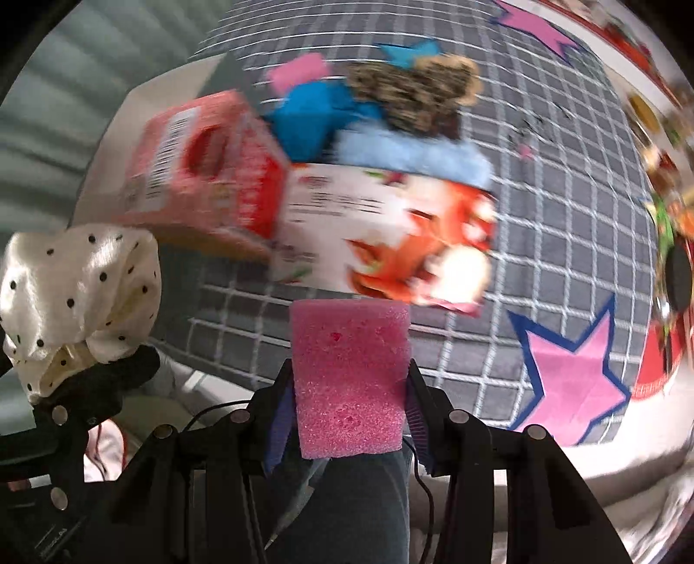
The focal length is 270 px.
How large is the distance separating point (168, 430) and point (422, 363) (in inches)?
7.98

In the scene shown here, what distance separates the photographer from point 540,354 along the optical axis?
0.681 feet

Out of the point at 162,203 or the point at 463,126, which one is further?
the point at 463,126

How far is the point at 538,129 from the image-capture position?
0.21 m

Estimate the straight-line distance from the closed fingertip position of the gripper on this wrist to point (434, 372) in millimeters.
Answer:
122

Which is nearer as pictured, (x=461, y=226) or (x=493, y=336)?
(x=461, y=226)

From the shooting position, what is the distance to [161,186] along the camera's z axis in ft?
0.33

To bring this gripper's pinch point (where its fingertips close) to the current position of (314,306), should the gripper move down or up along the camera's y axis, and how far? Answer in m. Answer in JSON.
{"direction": "up", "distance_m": 0.032}

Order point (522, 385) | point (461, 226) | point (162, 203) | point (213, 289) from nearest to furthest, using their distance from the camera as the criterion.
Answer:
point (162, 203)
point (461, 226)
point (522, 385)
point (213, 289)

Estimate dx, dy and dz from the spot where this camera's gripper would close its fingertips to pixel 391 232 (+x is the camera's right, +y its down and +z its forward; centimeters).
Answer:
(2.6, -7.9, 4.3)

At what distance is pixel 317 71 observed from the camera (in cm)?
23.8

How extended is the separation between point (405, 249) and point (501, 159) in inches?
6.72

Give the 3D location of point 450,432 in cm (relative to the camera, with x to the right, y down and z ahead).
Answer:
(3.0, 4.1, 6.9)

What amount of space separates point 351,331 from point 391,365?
0.02 meters

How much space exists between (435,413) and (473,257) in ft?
0.39

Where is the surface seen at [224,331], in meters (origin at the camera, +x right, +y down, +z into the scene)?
(-0.127, 0.036, 0.247)

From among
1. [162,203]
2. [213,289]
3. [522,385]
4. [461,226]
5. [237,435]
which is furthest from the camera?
[213,289]

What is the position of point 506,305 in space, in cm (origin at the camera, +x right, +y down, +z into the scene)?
(14.4, 0.9, 21.7)

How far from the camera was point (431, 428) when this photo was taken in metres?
0.07

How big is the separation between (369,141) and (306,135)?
5.5cm

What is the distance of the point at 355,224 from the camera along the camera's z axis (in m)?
0.18

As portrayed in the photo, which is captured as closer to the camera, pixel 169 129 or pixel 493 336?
pixel 169 129

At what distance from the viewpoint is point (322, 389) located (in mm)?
104

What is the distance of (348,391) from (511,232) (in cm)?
21.8

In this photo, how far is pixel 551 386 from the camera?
7.94 inches

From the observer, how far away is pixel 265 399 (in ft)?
0.27

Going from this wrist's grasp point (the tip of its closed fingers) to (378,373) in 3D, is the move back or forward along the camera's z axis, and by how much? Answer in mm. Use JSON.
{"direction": "back", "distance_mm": 23}
